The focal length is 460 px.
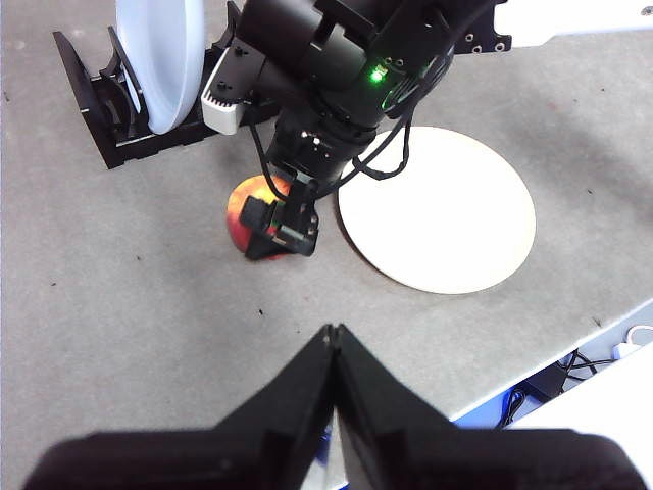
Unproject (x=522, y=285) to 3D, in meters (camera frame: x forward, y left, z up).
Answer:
(0.473, -0.192, -0.040)

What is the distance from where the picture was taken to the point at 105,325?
406mm

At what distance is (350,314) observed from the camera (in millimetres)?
438

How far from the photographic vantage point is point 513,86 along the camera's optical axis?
0.614 metres

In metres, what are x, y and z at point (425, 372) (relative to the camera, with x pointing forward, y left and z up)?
(0.421, -0.083, -0.115)

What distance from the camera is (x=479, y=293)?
1.519 ft

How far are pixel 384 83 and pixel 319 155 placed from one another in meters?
0.080

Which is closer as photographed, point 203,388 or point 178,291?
point 203,388

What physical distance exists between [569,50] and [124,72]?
592mm

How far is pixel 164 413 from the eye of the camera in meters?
0.379

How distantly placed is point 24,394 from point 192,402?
0.132 m

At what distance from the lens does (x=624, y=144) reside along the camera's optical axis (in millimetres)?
582

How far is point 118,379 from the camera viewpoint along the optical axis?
0.387 meters

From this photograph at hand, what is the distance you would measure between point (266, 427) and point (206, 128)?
476 mm

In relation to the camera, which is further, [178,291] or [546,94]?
[546,94]

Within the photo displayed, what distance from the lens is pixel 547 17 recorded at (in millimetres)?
301

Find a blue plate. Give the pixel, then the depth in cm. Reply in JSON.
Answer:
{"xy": [158, 61], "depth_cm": 49.4}

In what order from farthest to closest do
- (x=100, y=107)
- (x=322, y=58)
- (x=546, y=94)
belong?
(x=546, y=94) > (x=100, y=107) > (x=322, y=58)
